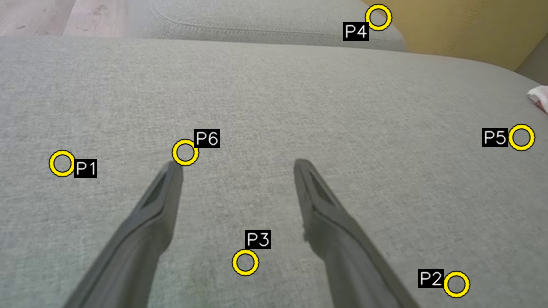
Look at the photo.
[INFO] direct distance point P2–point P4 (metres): 0.634
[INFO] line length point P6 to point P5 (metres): 0.291
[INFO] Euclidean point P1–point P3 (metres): 0.098
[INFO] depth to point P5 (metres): 0.268
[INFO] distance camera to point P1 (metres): 0.123
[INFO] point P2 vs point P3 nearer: point P3
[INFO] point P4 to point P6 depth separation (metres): 0.490
